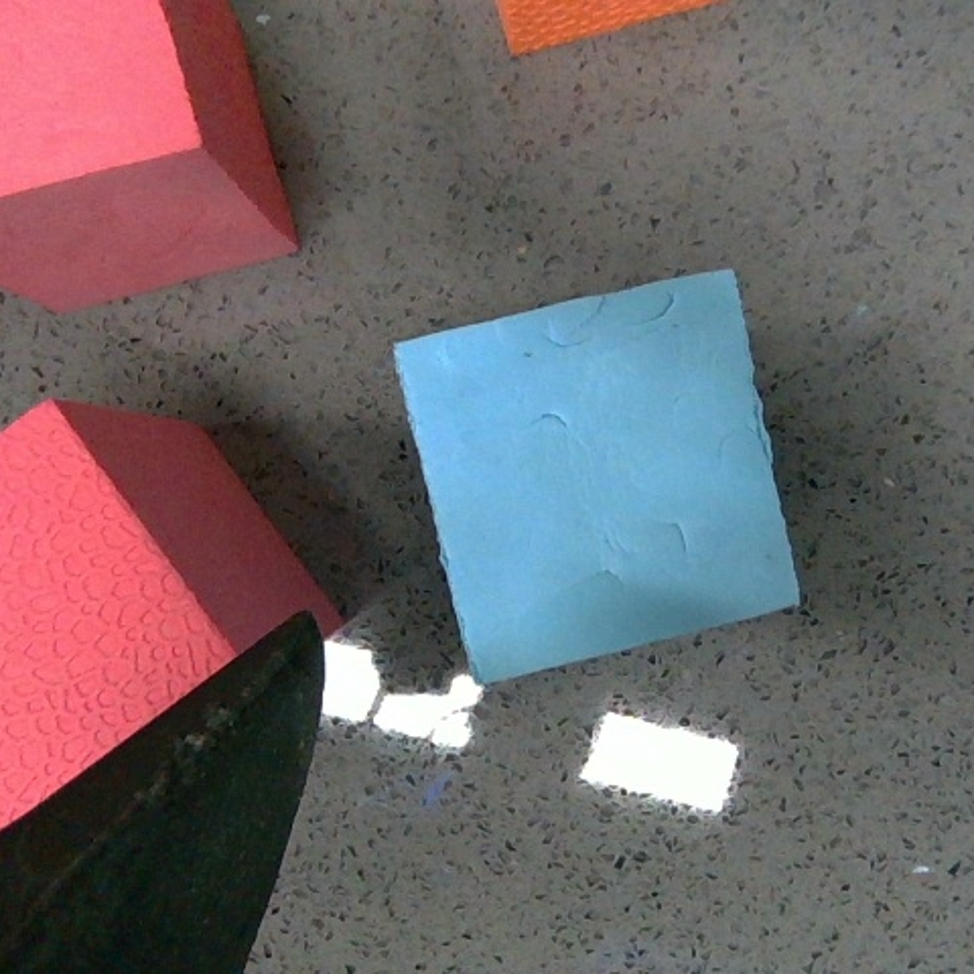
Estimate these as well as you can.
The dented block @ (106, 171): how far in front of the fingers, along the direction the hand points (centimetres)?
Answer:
6.2 centimetres
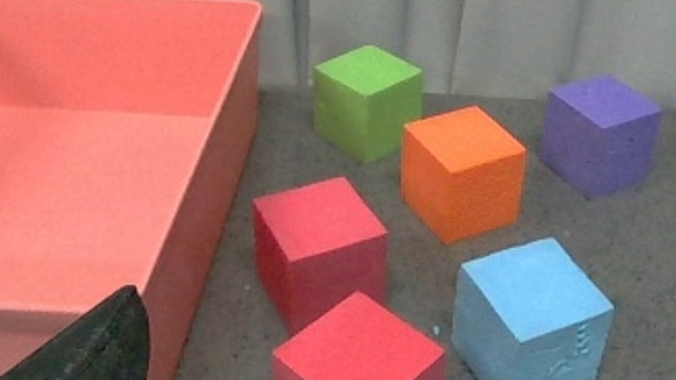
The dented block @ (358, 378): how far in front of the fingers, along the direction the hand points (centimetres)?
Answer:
19.8 centimetres
